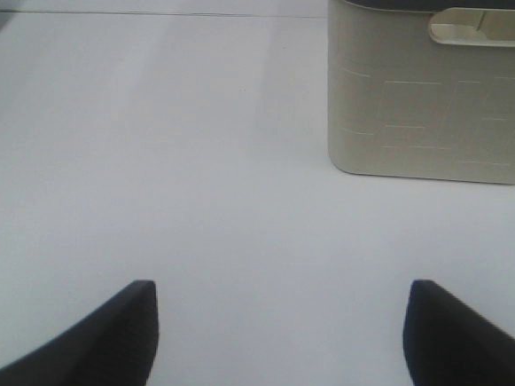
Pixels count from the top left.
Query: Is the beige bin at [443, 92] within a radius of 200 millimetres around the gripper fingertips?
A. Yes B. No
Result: B.
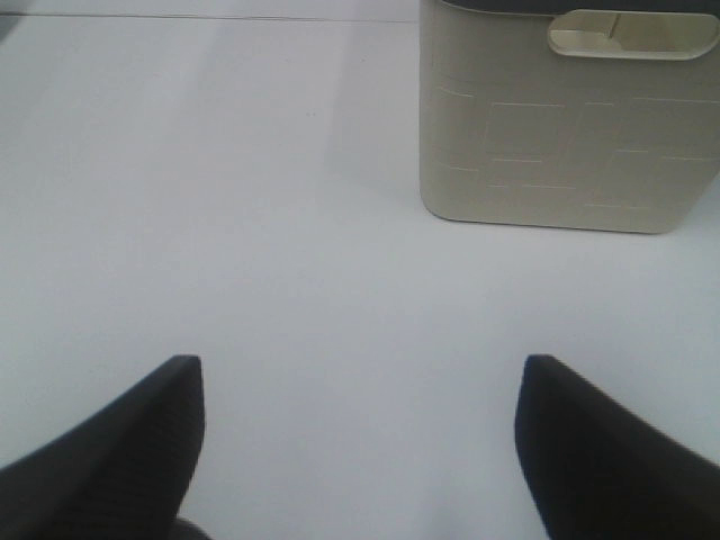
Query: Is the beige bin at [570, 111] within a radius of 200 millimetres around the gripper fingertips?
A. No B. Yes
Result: A.
